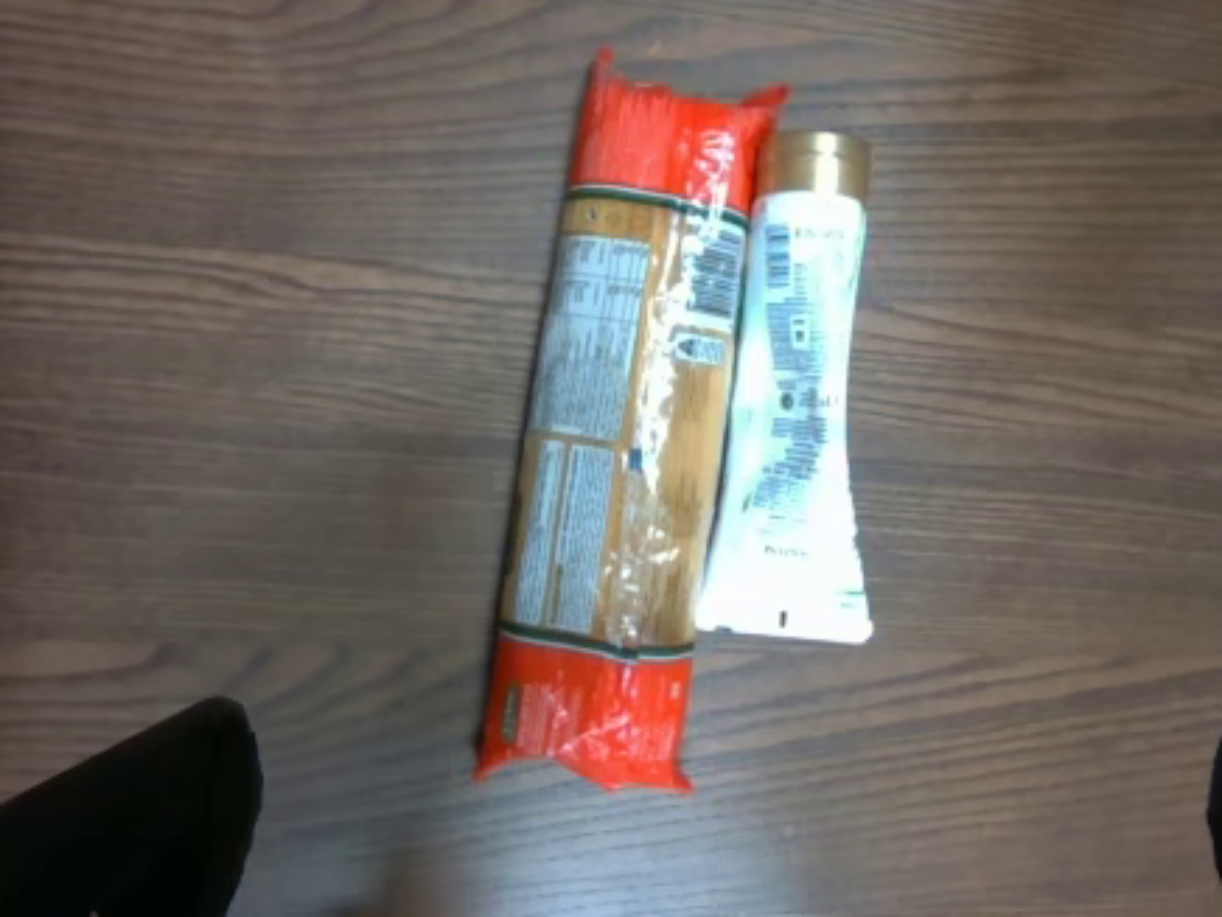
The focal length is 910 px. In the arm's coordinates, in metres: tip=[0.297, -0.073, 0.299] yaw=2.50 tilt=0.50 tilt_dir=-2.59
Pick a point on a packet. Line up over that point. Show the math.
Packet: pixel (620, 458)
Where the gripper would land: (580, 522)
Gap right in the picture ≈ 0.015 m
Gap up in the picture ≈ 0.025 m
Picture right, in the arm's axes = (cos(yaw), sin(yaw)) = (cos(2.50), sin(2.50)) = (-0.801, 0.598)
Picture up, in the arm's axes = (-sin(yaw), cos(yaw)) = (-0.598, -0.801)
Move = gap right · picture right + gap up · picture up = 0.015 · (-0.801, 0.598) + 0.025 · (-0.598, -0.801) = (-0.027, -0.011) m
New position = tip + move = (0.297, -0.073) + (-0.027, -0.011) = (0.270, -0.084) m
Length of the move = √((-0.027)² + (-0.011)²) = 0.029 m
Lined up to begin with (within 0.02 m)? 0.029 ≥ 0.02, so no
